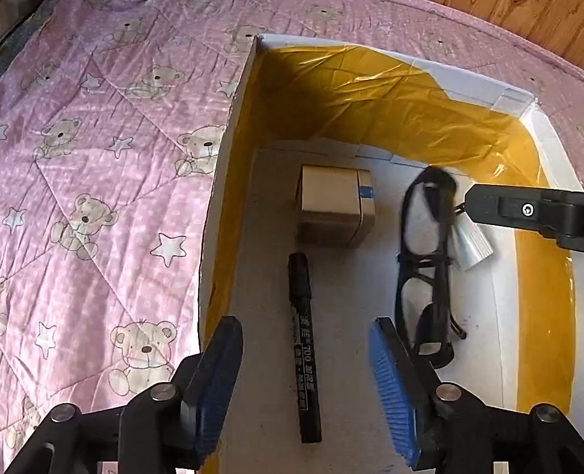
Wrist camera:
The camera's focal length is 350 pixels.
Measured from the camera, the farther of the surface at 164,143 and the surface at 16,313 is the surface at 164,143.
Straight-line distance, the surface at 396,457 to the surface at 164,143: 33.0 centimeters.
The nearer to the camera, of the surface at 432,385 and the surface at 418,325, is the surface at 432,385.
